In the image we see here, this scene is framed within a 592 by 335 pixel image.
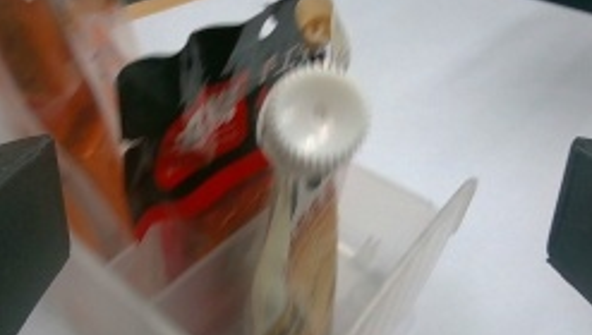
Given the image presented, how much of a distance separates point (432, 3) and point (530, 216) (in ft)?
1.129

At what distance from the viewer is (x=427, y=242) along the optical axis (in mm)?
178

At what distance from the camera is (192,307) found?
0.199 meters

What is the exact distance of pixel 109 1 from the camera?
0.821 ft

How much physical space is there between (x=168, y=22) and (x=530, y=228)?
36.2cm

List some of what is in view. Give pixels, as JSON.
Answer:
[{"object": "pouch", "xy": [303, 269]}]

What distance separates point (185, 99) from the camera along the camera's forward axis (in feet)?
0.481

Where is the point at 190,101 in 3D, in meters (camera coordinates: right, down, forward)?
(-0.031, -0.019, 0.150)

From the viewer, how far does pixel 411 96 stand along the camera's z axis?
42.2 centimetres

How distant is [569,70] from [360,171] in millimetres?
332

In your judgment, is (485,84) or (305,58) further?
(485,84)

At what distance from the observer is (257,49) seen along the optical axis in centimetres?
16.8

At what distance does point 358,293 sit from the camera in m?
0.263

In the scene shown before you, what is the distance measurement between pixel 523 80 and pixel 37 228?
461 millimetres

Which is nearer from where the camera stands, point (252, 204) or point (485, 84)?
point (252, 204)

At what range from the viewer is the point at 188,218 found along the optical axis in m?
0.183

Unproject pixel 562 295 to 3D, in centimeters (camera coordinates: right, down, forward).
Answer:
(13.9, 6.7, 27.5)
